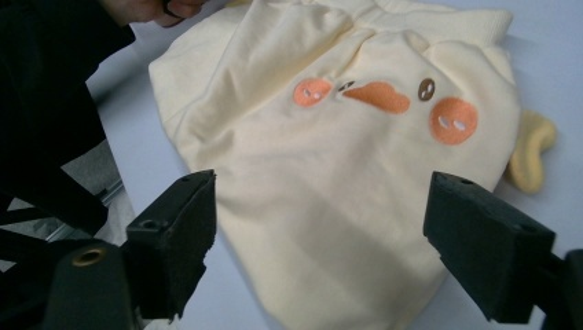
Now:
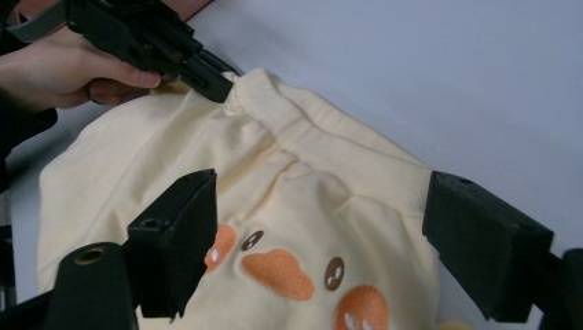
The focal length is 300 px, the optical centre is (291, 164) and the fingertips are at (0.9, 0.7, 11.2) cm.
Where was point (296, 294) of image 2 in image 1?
[393, 110]
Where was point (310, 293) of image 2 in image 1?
[406, 106]
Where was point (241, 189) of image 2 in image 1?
[332, 52]
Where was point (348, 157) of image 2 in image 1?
[424, 20]
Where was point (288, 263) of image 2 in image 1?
[384, 89]
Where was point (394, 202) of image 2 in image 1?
[472, 40]
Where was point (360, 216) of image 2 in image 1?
[443, 55]
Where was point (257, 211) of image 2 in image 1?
[346, 70]
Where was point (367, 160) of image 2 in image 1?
[443, 17]
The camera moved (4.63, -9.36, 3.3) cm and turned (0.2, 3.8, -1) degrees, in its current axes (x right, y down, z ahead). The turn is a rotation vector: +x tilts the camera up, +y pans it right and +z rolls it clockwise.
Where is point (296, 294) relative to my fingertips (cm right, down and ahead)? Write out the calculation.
Same point in image 1: (393, 110)
Lens distortion: small
Corrected for the turn = (393, 110) rotated by (-0.2, -3.8, 1) degrees = (372, 114)
Shift in y = 114 − 294 = -180 px
Pixels from centre = 114 − 164 = -50 px
Depth = (focal length × move down − pixels from centre × move ahead) / shift = (300 × (-9.36) − (-50) × 3.3) / (-180) = (-2808 − (-165)) / (-180) = -2643 / (-180) = 14.7 cm
Right of the camera = (x − centre x) × depth / focal length = (296 − 291) × 14.7 / 300 = 0.2 cm
Down from the camera = (y − centre y) × depth / focal length = (294 − 164) × 14.7 / 300 = 6.4 cm
Offset = (right, down, depth) − fingertips = (0.2, 6.4, 14.7) − (0.9, 0.7, 11.2) = (-0.7, 5.7, 3.5) cm
Between the fingers? no
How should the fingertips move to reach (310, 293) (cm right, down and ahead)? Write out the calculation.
Same point in image 1: (406, 106)
Lens distortion: small
Corrected for the turn = (406, 106) rotated by (-0.2, -3.8, 1) degrees = (385, 110)
Shift in y = 110 − 293 = -183 px
Pixels from centre = 110 − 164 = -54 px
Depth = (focal length × move down − pixels from centre × move ahead) / shift = (300 × (-9.36) − (-54) × 3.3) / (-183) = (-2808 − (-178.2)) / (-183) = -2629.8 / (-183) = 14.4 cm
Right of the camera = (x − centre x) × depth / focal length = (310 − 291) × 14.4 / 300 = 0.9 cm
Down from the camera = (y − centre y) × depth / focal length = (293 − 164) × 14.4 / 300 = 6.2 cm
Offset = (right, down, depth) − fingertips = (0.9, 6.2, 14.4) − (0.9, 0.7, 11.2) = (0.0, 5.5, 3.2) cm
Between the fingers? no
